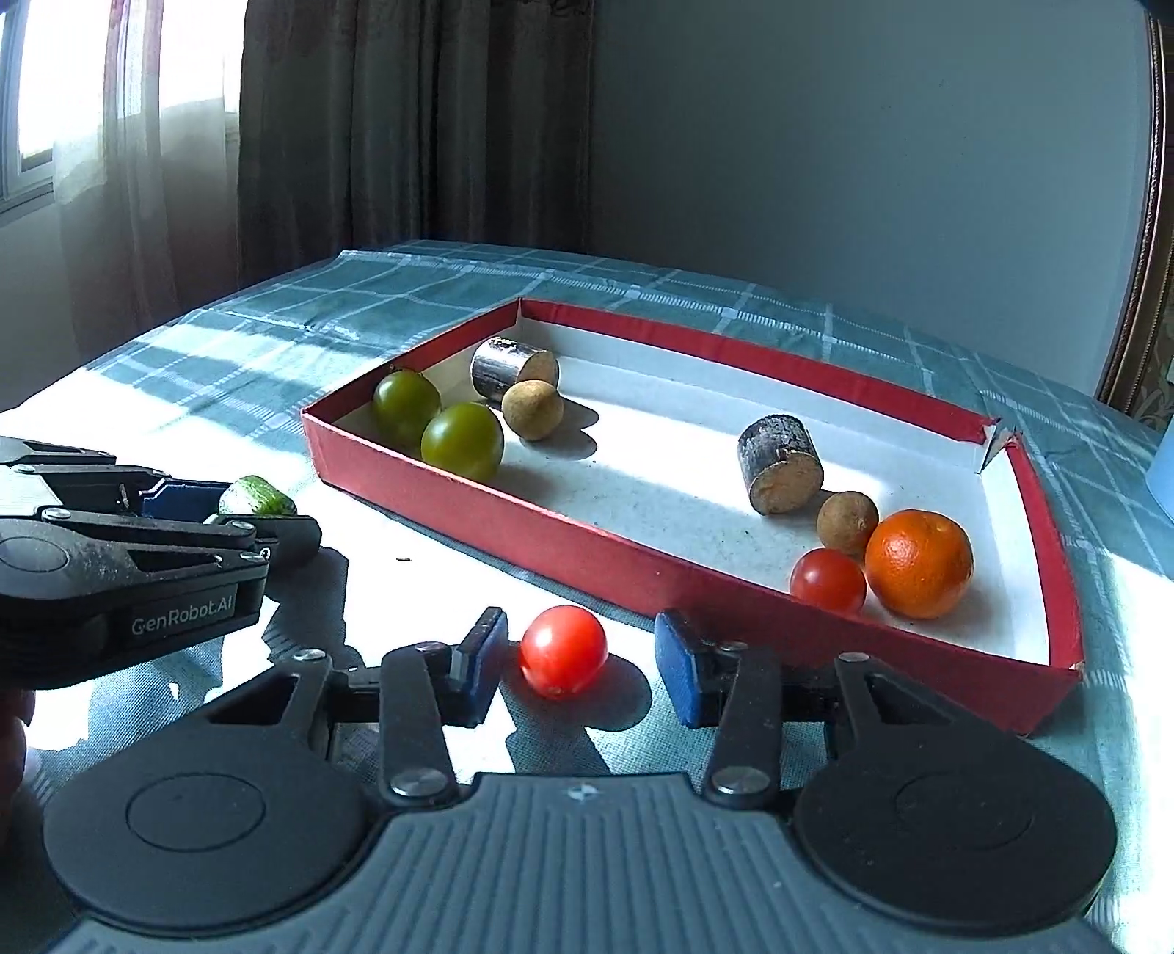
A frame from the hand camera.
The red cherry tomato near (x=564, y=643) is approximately 2.4 centimeters in width.
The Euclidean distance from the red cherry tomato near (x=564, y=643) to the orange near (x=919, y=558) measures 12.6 centimeters.
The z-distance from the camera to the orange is 16.6 centimeters.
